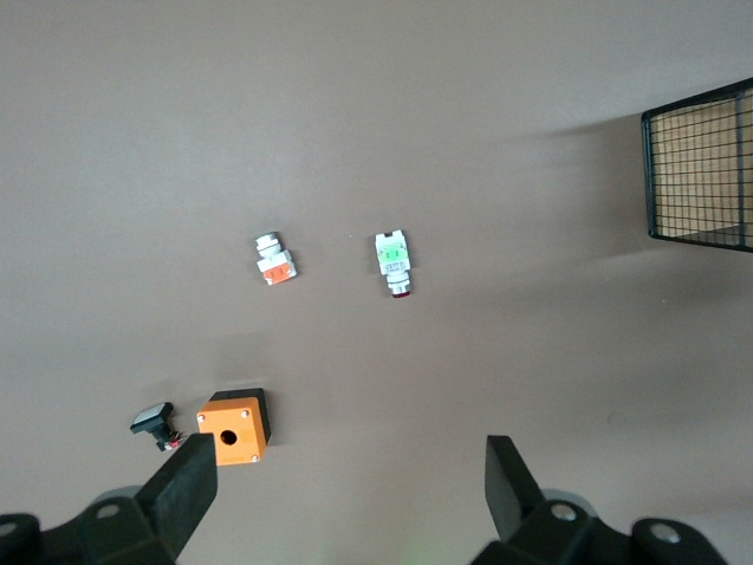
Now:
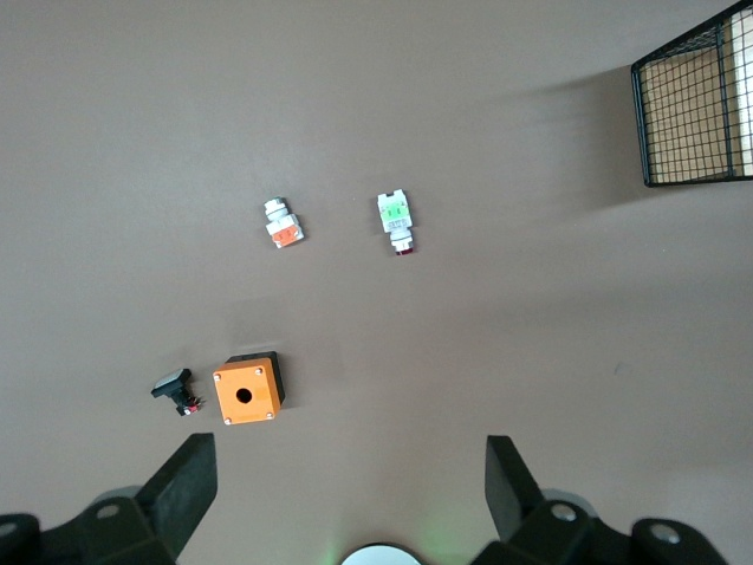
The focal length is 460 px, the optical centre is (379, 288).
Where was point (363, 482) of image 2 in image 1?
[348, 521]
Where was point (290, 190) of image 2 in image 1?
[283, 225]
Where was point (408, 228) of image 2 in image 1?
[406, 271]
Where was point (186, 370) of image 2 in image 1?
[168, 404]
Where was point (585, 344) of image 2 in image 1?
[580, 391]
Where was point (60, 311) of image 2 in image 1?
[34, 339]
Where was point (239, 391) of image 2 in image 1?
[223, 433]
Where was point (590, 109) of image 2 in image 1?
[598, 156]
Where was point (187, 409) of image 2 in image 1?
[168, 445]
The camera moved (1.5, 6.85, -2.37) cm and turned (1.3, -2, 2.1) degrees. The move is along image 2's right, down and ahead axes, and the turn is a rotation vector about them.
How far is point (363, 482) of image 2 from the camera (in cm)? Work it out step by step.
Same point in image 1: (348, 521)
Lens distortion: small
Corrected for the turn = (348, 521) rotated by (-1.3, 2, -2.1) degrees = (373, 535)
Disparity in y = 535 - 482 = 53 px
Pixels from centre = 535 - 288 = 247 px
Depth = (focal length * move down - pixels from centre * move ahead) / disparity = (460 * 6.85 - 247 * (-2.37)) / 53 = (3151 - (-585.39)) / 53 = 3736.39 / 53 = 70.5 cm
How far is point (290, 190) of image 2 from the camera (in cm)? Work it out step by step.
Same point in image 1: (283, 225)
Lens distortion: small
Corrected for the turn = (283, 225) rotated by (-1.3, 2, -2.1) degrees = (298, 239)
Disparity in y = 239 - 190 = 49 px
Pixels from centre = 239 - 288 = -49 px
Depth = (focal length * move down - pixels from centre * move ahead) / disparity = (460 * 6.85 - (-49) * (-2.37)) / 49 = (3151 - 116.13) / 49 = 3034.87 / 49 = 61.9 cm
